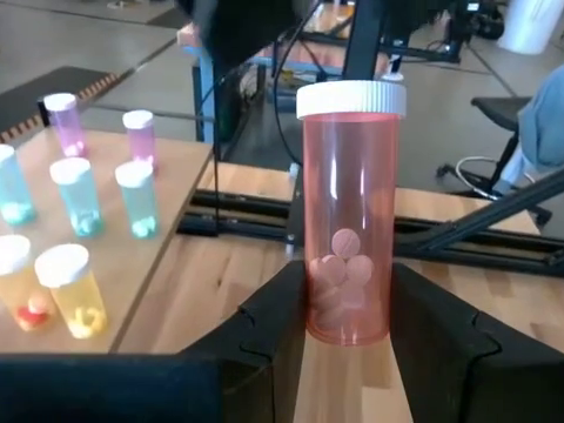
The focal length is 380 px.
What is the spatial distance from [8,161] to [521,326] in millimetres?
566

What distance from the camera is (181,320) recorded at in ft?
1.464

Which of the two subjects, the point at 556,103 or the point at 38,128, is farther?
the point at 38,128

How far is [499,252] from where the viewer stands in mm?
545

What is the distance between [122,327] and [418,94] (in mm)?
3485

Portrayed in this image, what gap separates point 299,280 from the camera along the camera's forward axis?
9.1 cm

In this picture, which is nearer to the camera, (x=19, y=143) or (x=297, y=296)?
(x=297, y=296)

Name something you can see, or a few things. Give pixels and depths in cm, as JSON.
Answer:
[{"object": "red-pink bottle", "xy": [348, 217], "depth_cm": 9.1}]

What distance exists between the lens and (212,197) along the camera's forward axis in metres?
0.601

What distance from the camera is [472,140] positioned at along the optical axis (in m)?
2.632

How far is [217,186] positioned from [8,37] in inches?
168.67

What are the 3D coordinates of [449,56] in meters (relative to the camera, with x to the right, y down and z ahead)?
(0.652, -0.602, 1.424)

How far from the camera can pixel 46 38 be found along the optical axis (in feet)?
12.641

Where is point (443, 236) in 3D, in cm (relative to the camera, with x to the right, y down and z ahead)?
(22.7, 3.5, 51.4)

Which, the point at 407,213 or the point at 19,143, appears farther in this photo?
the point at 19,143

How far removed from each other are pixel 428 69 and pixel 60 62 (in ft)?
11.385

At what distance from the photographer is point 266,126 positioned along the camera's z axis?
2568mm

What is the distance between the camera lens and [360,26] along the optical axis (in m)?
0.401
